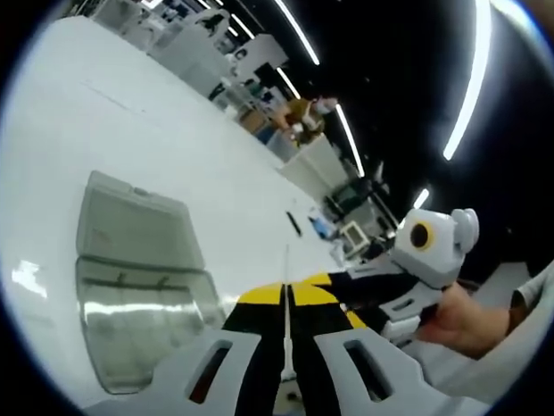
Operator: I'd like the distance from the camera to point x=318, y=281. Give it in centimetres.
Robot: Approx. 15.9 centimetres
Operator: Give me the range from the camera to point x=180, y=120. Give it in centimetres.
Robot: Approx. 48.8 centimetres
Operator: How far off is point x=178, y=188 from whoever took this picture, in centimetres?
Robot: Approx. 32.9 centimetres
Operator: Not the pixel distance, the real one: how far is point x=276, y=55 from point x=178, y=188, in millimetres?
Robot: Approx. 5069 millimetres
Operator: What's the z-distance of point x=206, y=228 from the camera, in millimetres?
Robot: Approx. 334 millimetres
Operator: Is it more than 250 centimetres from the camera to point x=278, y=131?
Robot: No
